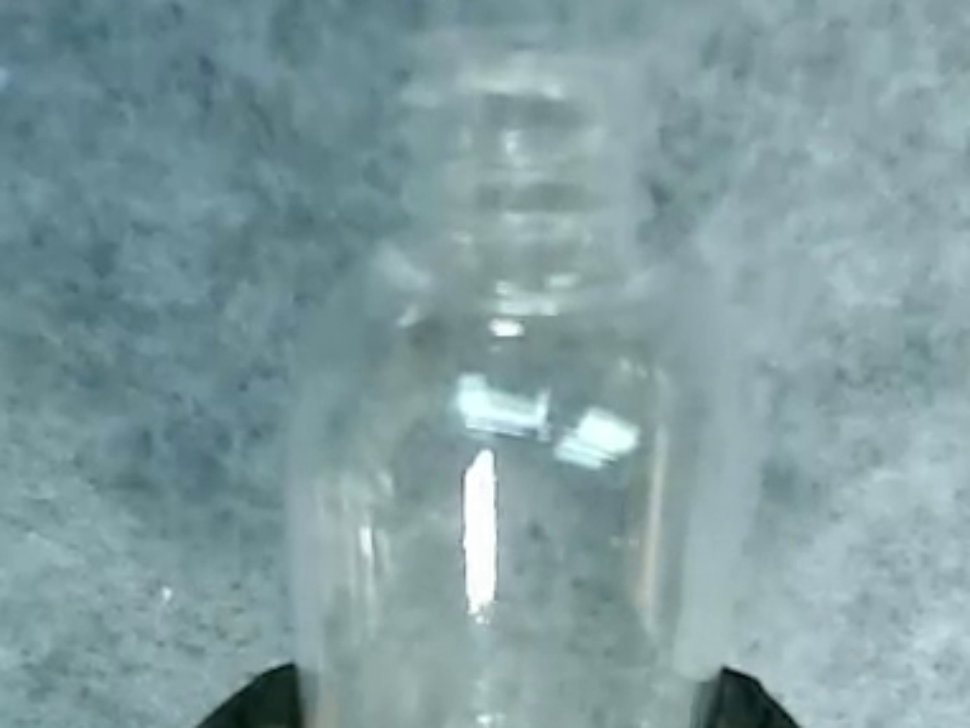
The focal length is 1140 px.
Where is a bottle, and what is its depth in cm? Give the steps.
Pixel: (510, 663)
Endpoints: (294, 581), (694, 565)
Size in pixels = sqrt((694 - 294)^2 + (581 - 565)^2) = 400 px
Physical size: about 4.4 cm
Distance = focal length * physical size / size in pixels = 1140 * 4.4 / 400 = 12.5 cm
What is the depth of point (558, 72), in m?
0.10
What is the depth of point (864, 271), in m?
0.11
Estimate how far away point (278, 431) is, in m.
0.12
